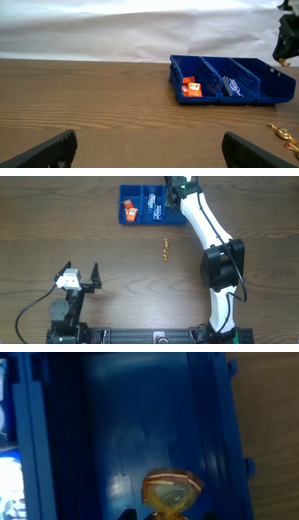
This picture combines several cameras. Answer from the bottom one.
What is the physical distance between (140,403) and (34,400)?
9.2 cm

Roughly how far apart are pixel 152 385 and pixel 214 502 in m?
0.096

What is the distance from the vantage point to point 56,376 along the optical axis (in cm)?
17.3

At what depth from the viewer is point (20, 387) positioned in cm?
14.9

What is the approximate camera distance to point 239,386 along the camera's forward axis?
23.2 cm

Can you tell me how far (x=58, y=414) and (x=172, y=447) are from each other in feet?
0.291

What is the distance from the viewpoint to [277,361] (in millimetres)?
232

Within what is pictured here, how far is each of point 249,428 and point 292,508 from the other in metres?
0.069

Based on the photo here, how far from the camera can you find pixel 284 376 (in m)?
0.231

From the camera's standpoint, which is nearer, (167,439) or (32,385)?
(32,385)

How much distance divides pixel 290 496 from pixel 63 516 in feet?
0.542

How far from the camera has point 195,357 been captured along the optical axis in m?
0.192

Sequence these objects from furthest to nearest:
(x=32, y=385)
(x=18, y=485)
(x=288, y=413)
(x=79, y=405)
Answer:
(x=288, y=413), (x=79, y=405), (x=18, y=485), (x=32, y=385)

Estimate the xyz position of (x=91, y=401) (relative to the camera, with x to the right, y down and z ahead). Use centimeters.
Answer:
(-4.2, -2.6, 22.8)

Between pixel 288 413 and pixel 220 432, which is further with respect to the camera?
pixel 288 413

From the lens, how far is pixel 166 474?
9.6cm

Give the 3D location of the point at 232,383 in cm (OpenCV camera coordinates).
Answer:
(6.5, -4.2, 23.2)

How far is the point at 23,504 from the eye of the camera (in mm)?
186

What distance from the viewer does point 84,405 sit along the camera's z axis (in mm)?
219

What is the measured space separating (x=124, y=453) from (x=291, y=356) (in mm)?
153

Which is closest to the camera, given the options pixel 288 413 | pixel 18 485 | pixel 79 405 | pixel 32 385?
pixel 32 385

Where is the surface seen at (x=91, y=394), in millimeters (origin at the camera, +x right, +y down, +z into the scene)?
(-43, -31, 228)
